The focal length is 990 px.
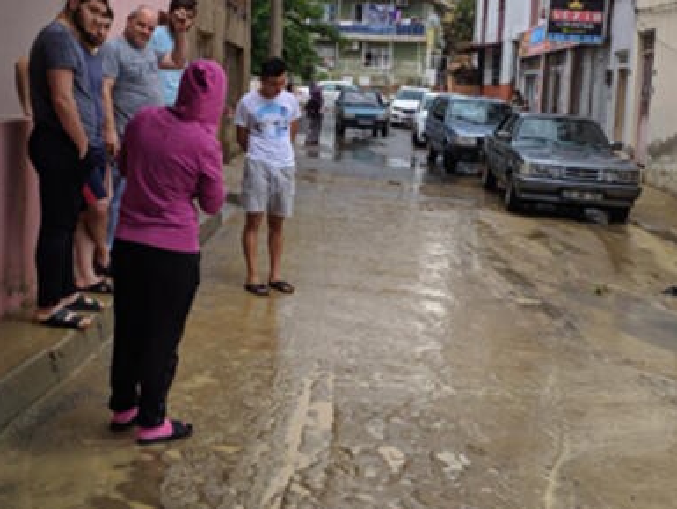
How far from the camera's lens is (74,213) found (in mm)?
5218

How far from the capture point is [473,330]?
276 inches

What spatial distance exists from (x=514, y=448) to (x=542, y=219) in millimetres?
9491

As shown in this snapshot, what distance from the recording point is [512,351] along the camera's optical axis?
649 centimetres

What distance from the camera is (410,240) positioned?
1106cm

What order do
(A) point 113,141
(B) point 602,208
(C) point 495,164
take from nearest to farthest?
(A) point 113,141 < (B) point 602,208 < (C) point 495,164

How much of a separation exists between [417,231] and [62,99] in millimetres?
7270

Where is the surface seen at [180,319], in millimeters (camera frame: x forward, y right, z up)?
(4395, -697, -284)

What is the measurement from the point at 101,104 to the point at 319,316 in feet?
7.53

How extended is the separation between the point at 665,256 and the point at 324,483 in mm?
8211

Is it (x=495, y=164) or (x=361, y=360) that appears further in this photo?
(x=495, y=164)

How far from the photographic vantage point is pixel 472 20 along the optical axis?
60314 millimetres

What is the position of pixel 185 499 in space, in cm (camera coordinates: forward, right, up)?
(393, -59, -95)

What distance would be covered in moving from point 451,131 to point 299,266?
41.2ft

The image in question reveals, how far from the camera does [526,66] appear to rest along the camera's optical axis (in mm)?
32511

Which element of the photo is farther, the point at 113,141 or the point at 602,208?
the point at 602,208

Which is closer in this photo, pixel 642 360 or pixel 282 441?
pixel 282 441

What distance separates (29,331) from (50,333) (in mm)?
109

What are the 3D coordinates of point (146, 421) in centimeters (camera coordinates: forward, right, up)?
(445, -85, -73)

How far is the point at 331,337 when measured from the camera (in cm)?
651

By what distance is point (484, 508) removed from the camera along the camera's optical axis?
401 centimetres

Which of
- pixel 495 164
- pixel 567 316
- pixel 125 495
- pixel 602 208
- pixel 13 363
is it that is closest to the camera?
pixel 125 495

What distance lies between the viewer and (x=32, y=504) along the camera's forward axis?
3.82 m
